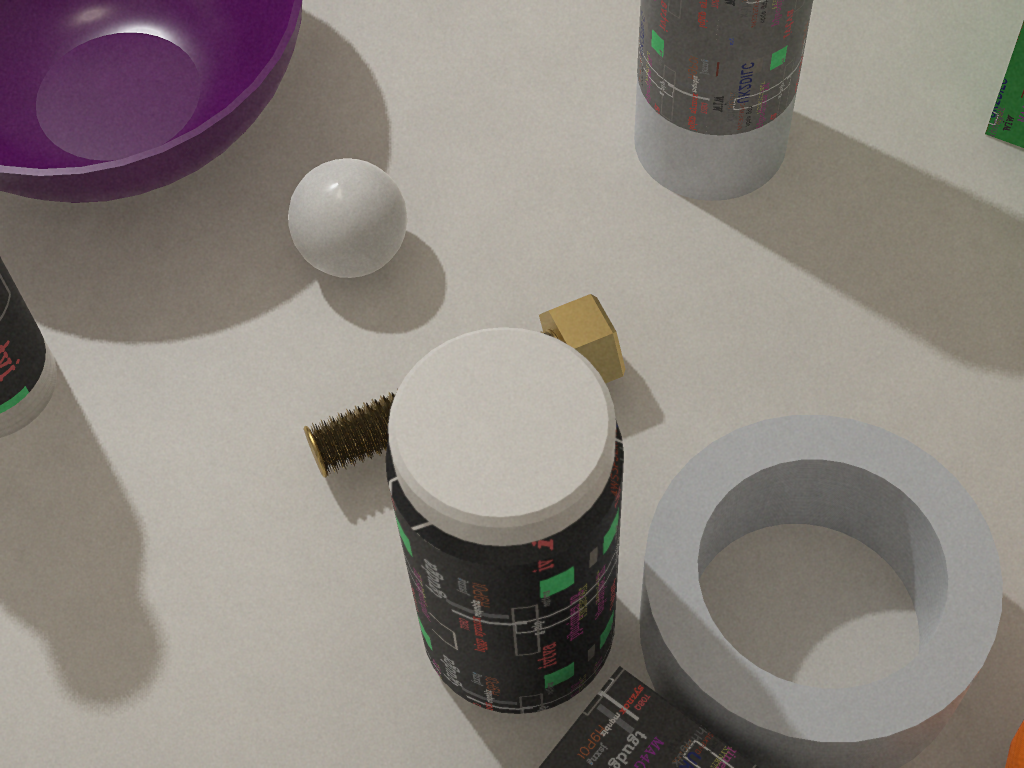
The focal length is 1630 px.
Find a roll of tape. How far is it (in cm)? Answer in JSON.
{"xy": [857, 503], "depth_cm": 53.7}
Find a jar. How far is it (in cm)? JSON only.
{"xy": [509, 515], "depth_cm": 40.8}
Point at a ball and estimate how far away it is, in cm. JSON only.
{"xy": [347, 218], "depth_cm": 58.3}
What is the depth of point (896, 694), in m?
0.480
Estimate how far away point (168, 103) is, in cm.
65.8
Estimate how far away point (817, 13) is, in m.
0.676
